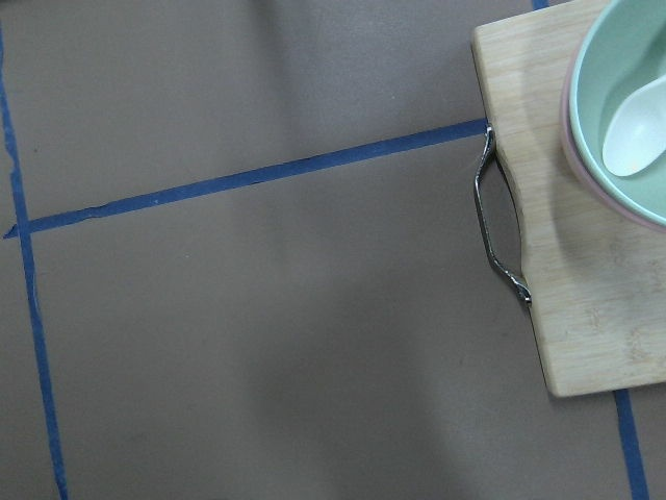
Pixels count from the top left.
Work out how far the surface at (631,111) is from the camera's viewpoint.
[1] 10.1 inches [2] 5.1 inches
[1]
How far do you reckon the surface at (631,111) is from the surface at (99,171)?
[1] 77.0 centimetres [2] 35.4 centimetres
[2]
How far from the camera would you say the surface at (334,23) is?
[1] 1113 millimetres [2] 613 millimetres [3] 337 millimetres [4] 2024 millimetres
[3]
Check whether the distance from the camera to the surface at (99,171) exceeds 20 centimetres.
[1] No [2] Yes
[2]
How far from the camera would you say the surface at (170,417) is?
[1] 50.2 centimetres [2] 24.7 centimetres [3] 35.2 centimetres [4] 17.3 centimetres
[3]
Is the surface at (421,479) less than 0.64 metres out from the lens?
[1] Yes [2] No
[1]
